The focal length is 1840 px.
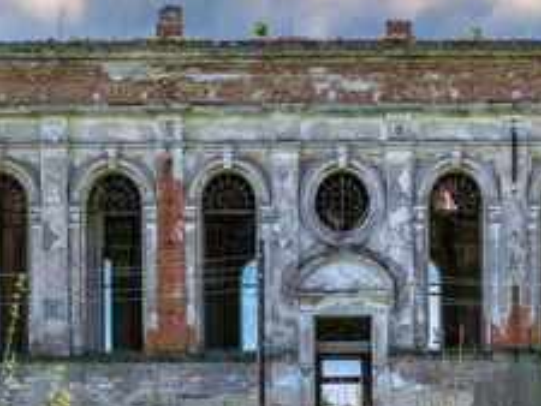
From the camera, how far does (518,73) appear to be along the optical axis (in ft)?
107

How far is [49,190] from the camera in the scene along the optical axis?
107 feet

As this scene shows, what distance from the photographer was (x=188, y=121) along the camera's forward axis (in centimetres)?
3279

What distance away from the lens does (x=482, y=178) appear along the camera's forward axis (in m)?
32.7

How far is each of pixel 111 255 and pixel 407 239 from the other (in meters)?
8.24

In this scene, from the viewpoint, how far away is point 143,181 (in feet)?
108

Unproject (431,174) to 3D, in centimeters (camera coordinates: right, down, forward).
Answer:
(287, -51, 3273)

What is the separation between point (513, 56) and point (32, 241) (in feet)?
30.0

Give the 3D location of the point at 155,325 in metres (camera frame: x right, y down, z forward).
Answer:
(-2.03, 2.16, 32.66)

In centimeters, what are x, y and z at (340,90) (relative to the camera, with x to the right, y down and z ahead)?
(124, -201, 3272)

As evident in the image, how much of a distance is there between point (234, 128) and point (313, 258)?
8.87 ft

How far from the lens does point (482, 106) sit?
3254cm

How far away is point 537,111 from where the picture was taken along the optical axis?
107ft

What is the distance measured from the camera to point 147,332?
32.7 meters

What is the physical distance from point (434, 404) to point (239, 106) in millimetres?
6264

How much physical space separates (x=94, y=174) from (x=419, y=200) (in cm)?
580

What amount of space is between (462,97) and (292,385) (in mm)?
5942

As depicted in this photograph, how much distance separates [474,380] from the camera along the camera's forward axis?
3237 cm
